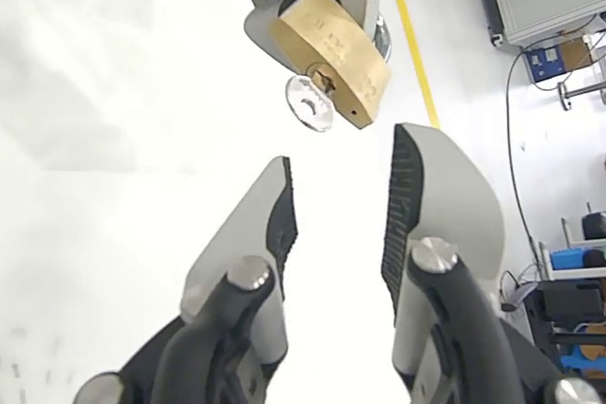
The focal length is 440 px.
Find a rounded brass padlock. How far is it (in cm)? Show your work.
Pixel: (332, 53)
Edges: (288, 6), (380, 101)
Size in pixels = sqrt((380 - 288)^2 + (101 - 6)^2) = 132 px
Physical size: about 4.4 cm
Depth = focal length * physical size / size in pixels = 440 * 4.4 / 132 = 14.7 cm
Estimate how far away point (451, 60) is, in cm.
255.4
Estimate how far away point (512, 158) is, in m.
2.979
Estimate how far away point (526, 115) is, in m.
3.383
